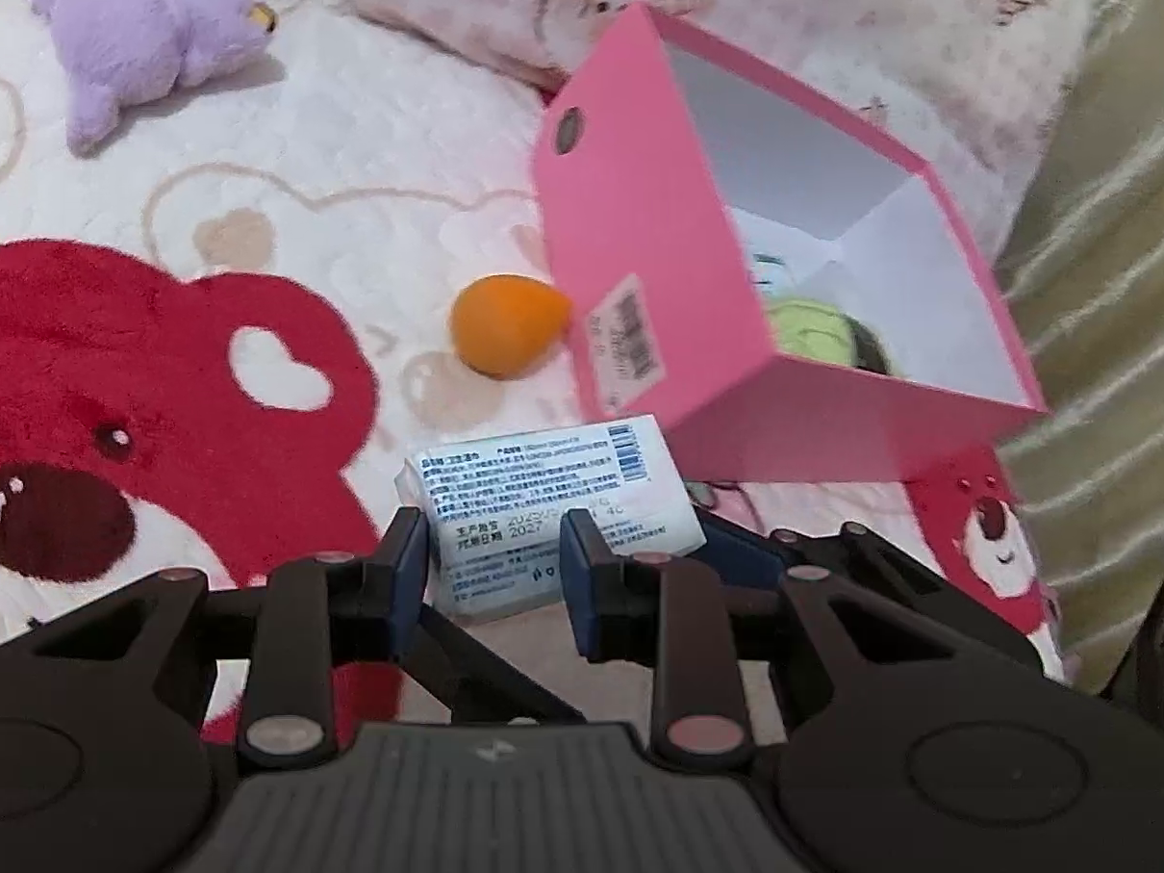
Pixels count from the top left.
If the purple plush toy were nudged away from the picture's centre line, which way would it travel, right or left?
Left
Where would you grab the purple plush toy, its right or left side, to pull it in toward the middle of the image?
Right
